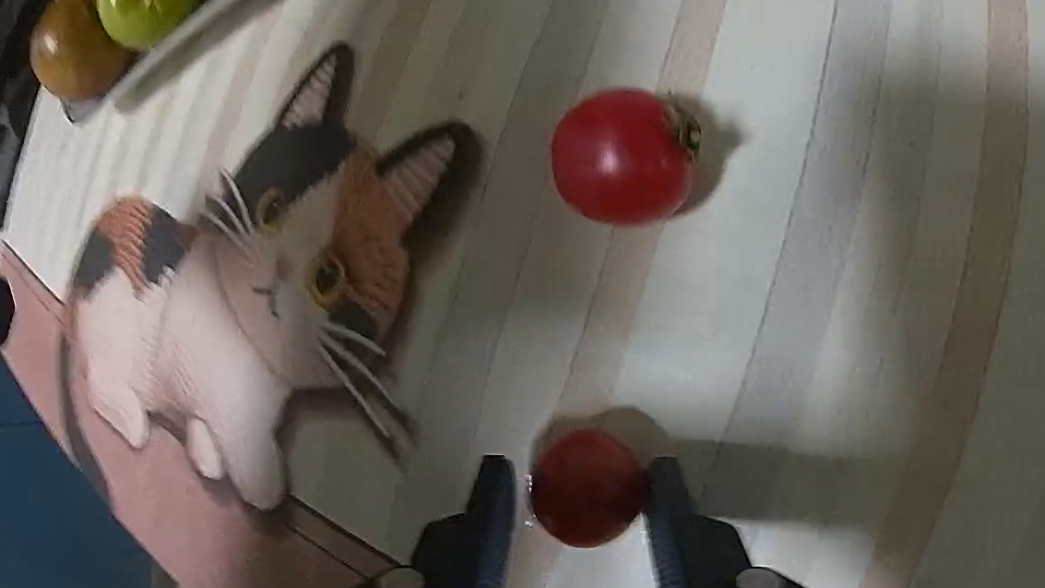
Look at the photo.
- the dark fruit near (588, 486) grasp width: 24 mm.
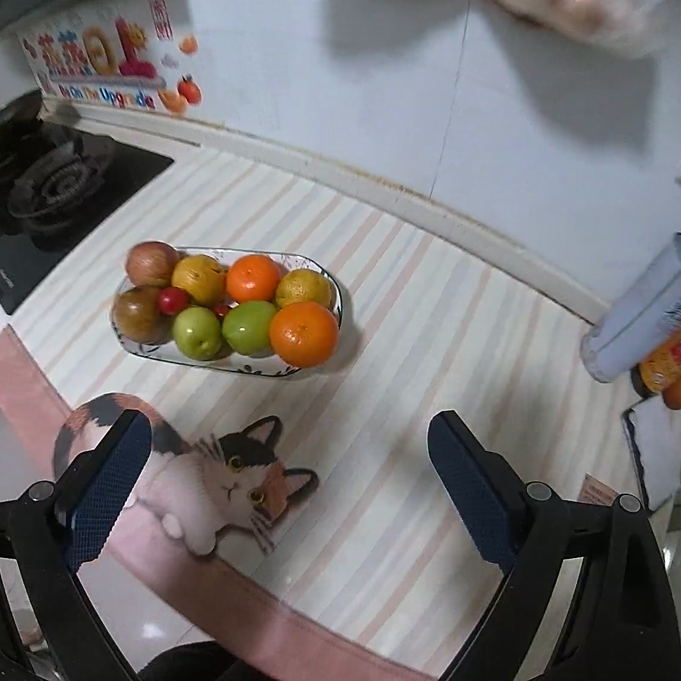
- the orange near (305, 330) grasp width: 63 mm.
